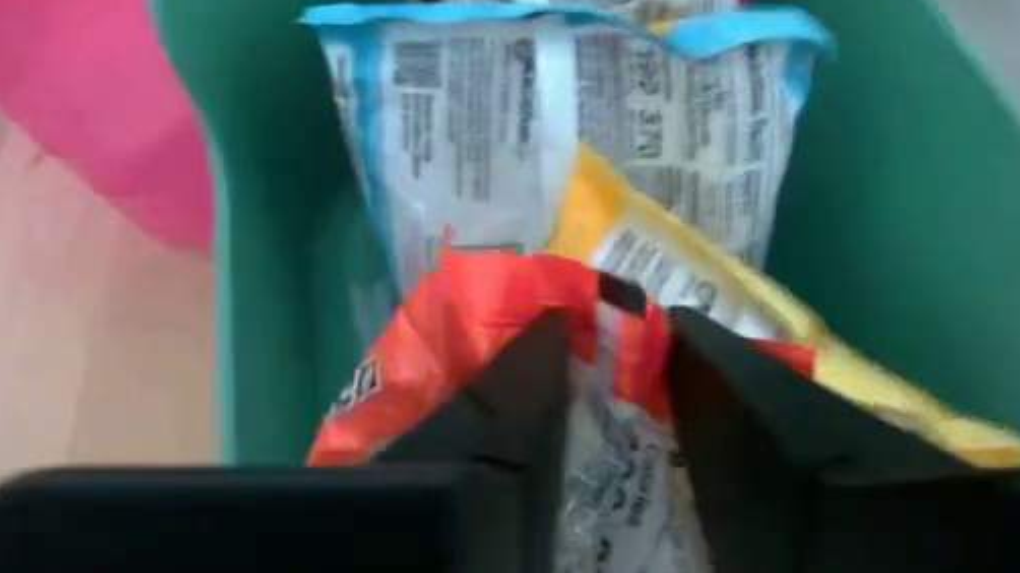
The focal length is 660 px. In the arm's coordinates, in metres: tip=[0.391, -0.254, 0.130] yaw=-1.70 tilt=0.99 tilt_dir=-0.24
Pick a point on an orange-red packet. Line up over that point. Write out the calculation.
Orange-red packet: at (458, 348)
Spot straight below the gripper: (616, 328)
Gap right in the image ≈ -0.025 m
Gap up in the image ≈ -0.007 m
Image right, in the arm's axes = (cos(yaw), sin(yaw)) = (cos(-1.70), sin(-1.70)) = (-0.129, -0.992)
Image up, in the arm's axes = (-sin(yaw), cos(yaw)) = (0.992, -0.129)
Move = gap right × image right + gap up × image up = -0.025 × (-0.129, -0.992) + (-0.007) × (0.992, -0.129) = (-0.004, 0.026) m
Goal = tip + move = (0.391, -0.254) + (-0.004, 0.026) = (0.387, -0.228) m
Length of the move = √((-0.004)² + 0.026²) = 0.026 m
Lined up to begin with (within 0.02 m)? 0.026 ≥ 0.02, so no
